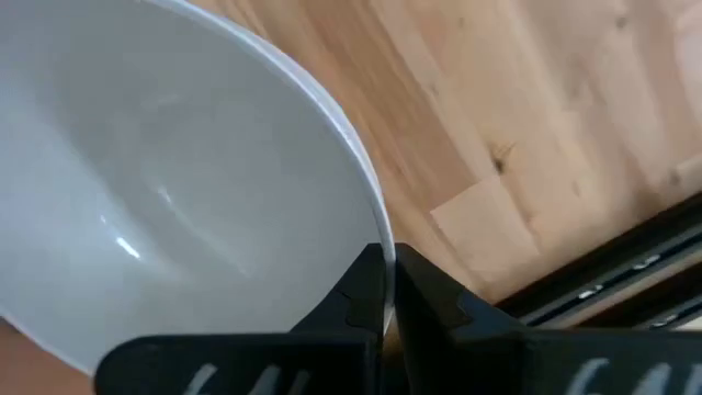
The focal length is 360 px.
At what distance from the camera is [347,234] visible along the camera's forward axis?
5.07 inches

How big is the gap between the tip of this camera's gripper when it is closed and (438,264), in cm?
13.5

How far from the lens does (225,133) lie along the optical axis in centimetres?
13.7

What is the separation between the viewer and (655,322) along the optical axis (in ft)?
0.788

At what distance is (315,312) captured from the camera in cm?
6.6

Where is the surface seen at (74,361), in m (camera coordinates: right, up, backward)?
(-0.110, -0.063, -0.137)

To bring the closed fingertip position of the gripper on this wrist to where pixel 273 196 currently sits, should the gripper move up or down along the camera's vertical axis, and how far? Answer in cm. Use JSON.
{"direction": "up", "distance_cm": 1.9}

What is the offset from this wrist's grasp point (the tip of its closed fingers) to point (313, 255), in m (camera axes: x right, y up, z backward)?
(-0.028, -0.004, -0.032)

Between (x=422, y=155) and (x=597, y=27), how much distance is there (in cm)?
10.9

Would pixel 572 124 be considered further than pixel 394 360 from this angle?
No

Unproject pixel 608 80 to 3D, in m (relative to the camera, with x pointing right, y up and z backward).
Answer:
(0.137, 0.064, -0.193)

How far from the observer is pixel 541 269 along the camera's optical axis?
0.790 ft

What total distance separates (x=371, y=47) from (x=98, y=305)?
171mm

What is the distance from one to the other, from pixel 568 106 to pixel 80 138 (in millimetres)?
234

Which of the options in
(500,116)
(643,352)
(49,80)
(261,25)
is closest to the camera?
(643,352)

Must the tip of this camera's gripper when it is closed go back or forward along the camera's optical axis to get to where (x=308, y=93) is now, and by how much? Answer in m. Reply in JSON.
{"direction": "back", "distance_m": 0.021}

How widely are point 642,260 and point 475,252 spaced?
0.100 metres

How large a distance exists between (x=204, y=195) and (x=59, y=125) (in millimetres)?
56

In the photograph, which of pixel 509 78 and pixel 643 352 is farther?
pixel 509 78

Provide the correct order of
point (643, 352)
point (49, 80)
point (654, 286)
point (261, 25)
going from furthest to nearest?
point (654, 286) > point (261, 25) > point (49, 80) > point (643, 352)

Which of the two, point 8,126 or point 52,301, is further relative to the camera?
point 52,301

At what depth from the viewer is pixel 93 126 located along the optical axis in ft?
0.439

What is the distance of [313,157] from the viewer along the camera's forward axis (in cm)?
12.7

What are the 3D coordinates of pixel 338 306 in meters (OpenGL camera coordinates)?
(-0.003, -0.020, -0.067)

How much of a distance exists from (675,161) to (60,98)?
30.8 centimetres

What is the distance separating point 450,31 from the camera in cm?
17.9

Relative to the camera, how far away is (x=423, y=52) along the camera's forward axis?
0.599ft
